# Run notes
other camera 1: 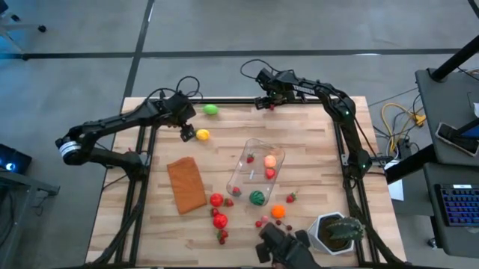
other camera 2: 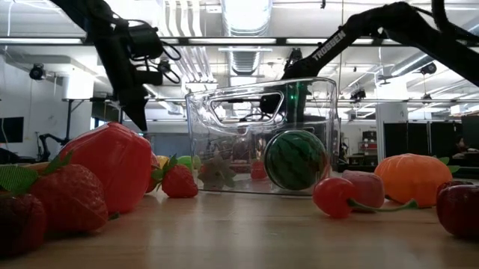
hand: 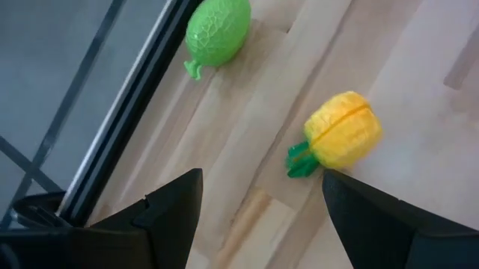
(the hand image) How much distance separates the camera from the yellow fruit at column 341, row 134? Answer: around 16.5 centimeters
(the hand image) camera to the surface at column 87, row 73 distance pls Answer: around 143.9 centimeters
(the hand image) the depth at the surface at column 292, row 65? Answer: around 22.2 centimeters
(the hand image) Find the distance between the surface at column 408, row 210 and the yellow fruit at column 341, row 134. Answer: around 10.3 centimeters
